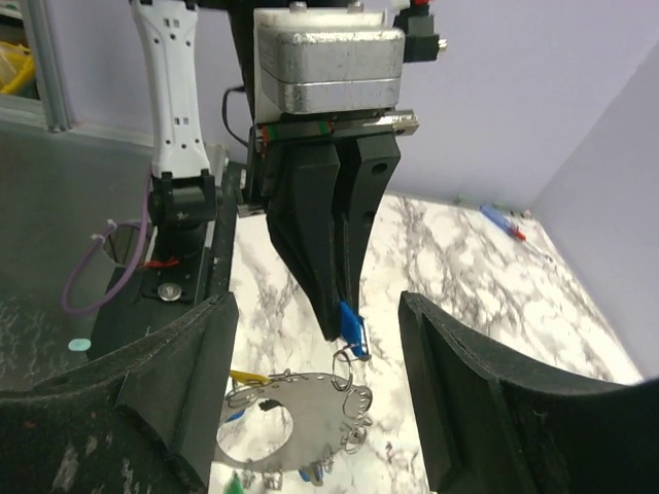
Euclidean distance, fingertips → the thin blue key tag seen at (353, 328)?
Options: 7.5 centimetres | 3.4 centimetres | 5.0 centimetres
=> 7.5 centimetres
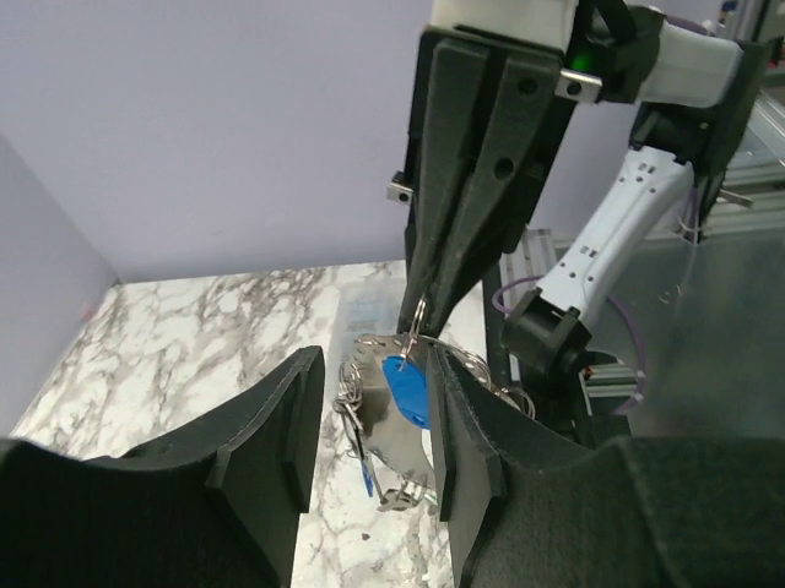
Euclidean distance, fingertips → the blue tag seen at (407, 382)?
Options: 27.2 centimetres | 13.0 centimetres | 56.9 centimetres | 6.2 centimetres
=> 6.2 centimetres
